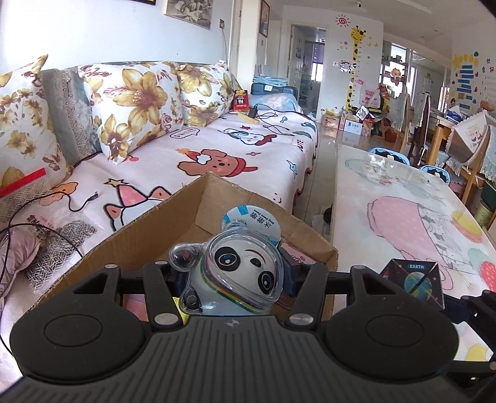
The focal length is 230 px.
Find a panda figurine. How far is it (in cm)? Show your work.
Pixel: (244, 269)
Edges: (186, 281), (282, 260)
Size in the image = √((282 - 186)² + (281 - 260)²) = 98 px
True size ≈ 5.1 cm
Distance from the camera = focal length × true size / size in the image = 230 × 5.1 / 98 = 12.0 cm
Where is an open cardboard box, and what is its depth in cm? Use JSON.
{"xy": [216, 211], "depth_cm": 28.2}
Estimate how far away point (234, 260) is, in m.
0.114
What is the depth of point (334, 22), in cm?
264.9
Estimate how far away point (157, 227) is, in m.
0.225
